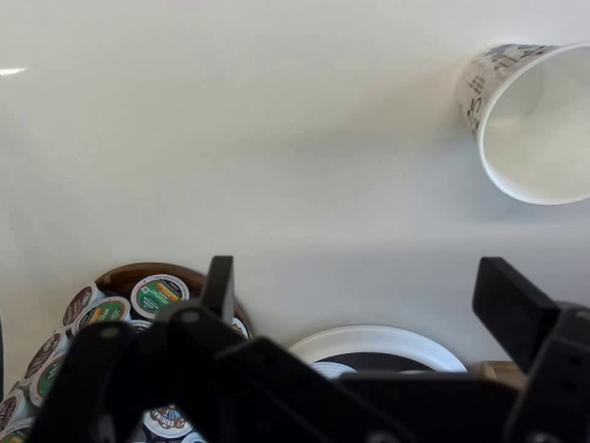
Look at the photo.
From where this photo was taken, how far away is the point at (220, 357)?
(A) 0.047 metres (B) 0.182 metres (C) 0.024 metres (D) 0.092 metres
D
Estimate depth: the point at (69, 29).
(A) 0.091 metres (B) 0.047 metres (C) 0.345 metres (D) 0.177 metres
C
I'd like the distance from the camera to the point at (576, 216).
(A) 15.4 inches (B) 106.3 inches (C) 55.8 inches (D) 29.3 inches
A
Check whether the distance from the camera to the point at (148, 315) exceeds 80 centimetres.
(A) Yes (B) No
B
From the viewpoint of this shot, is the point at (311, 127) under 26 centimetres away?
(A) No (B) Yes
A
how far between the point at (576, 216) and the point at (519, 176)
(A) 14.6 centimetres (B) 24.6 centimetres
A
